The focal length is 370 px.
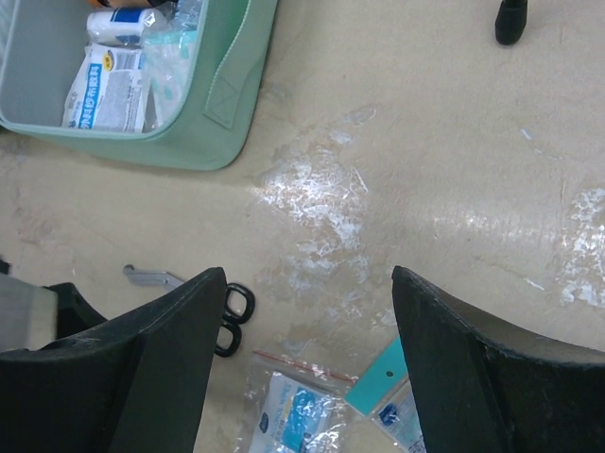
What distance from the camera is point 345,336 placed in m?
0.277

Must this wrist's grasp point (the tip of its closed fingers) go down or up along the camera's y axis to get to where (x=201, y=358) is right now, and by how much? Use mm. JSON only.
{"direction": "down", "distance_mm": 22}

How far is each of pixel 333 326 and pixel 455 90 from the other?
0.635ft

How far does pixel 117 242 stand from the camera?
0.367 m

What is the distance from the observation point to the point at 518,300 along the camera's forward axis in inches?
9.36

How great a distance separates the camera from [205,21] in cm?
24.4

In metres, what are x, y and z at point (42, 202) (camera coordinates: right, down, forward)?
(-0.302, -0.034, 0.415)

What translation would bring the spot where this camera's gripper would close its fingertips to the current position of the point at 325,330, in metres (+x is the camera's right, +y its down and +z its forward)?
(0.013, 0.057, 0.133)

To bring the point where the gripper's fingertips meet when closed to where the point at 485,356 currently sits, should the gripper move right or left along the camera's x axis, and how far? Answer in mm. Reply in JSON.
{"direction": "right", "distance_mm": 35}

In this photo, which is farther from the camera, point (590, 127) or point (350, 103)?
point (350, 103)

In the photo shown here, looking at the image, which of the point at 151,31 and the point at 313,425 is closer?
the point at 313,425

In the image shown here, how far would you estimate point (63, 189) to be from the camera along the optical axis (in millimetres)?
404

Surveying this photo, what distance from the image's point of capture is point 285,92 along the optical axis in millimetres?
314

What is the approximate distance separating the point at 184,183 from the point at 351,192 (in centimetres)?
15.9

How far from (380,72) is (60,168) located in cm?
35.6

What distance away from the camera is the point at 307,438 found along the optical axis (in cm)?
27.1

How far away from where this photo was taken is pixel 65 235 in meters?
0.396

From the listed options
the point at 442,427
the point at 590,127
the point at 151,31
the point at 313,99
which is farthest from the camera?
the point at 151,31

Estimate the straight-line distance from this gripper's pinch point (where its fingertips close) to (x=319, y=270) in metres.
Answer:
0.140

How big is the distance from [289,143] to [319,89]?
5.1 centimetres

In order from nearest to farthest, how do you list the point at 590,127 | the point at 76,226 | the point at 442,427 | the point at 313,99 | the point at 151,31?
1. the point at 442,427
2. the point at 590,127
3. the point at 313,99
4. the point at 151,31
5. the point at 76,226

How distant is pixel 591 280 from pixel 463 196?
91 millimetres

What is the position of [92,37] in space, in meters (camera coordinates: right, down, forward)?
(-0.214, -0.192, 0.360)

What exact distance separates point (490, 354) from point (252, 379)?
0.867 feet

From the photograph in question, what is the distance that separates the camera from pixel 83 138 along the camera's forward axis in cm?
27.9

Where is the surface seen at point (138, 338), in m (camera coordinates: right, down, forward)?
(-0.037, 0.023, 0.079)
